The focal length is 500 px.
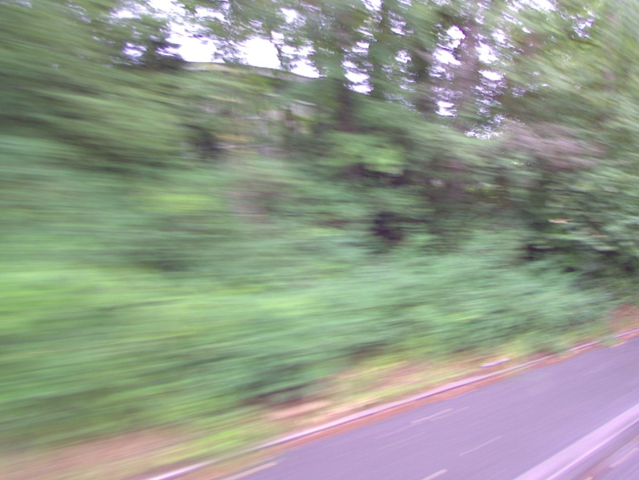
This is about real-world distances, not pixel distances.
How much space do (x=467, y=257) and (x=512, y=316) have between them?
43.2 inches

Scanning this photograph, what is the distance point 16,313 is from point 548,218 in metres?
7.80

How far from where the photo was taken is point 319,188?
28.1 feet

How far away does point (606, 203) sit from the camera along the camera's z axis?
8.25 m

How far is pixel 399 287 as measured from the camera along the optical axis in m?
5.81

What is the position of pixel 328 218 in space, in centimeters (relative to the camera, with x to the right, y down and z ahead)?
(16, -33, 794)

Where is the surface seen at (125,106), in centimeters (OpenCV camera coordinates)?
(-168, -111, 438)

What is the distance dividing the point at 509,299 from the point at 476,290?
393 mm

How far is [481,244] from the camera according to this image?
22.3 feet

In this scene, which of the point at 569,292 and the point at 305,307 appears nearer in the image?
the point at 305,307

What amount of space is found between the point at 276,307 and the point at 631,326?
6.57m

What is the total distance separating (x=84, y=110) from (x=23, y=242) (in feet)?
5.15

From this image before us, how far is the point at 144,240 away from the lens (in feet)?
15.4

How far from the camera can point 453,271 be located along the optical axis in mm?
6074

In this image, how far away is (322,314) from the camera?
5789mm

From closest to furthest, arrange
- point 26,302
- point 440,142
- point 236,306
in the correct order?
point 26,302, point 236,306, point 440,142

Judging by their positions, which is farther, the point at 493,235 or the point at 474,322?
the point at 493,235

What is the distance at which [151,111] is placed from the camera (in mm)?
4611

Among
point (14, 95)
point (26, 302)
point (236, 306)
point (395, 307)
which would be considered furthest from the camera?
point (395, 307)

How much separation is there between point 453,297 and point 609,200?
4.33 m

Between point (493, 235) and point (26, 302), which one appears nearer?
point (26, 302)

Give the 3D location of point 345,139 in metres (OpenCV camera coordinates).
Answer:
(0.47, -1.75, 9.02)

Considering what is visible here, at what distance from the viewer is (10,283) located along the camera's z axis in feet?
10.4
